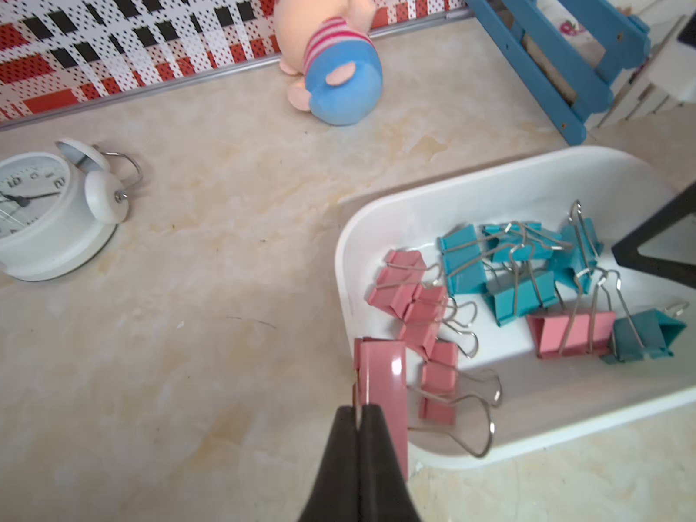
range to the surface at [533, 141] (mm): 307
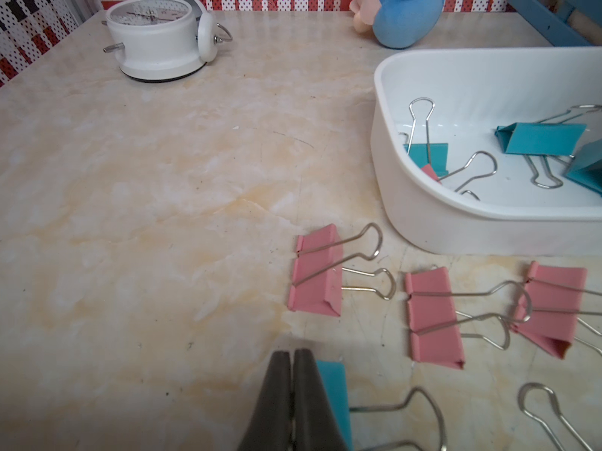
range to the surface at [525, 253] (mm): 178
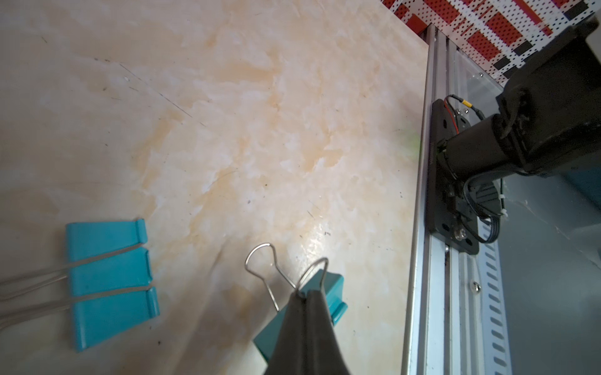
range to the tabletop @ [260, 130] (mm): 178
